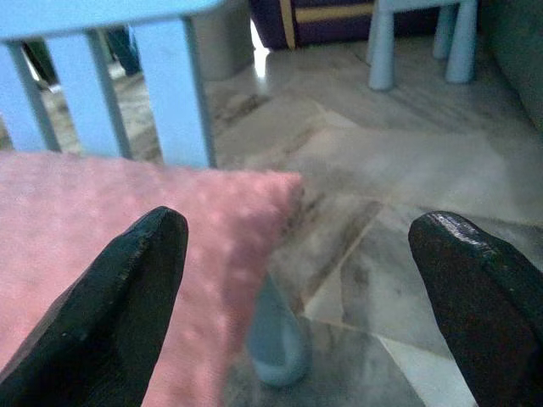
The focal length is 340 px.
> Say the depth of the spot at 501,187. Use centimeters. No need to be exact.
The depth is 77 cm.
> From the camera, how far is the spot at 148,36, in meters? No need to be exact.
It's roughly 0.28 m from the lens.
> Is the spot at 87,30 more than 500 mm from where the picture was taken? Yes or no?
No.
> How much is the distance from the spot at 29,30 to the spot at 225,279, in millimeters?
That's roughly 305 mm.
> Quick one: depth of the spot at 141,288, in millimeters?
70 mm from the camera.
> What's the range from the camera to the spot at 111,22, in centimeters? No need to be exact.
It's 28 cm away.
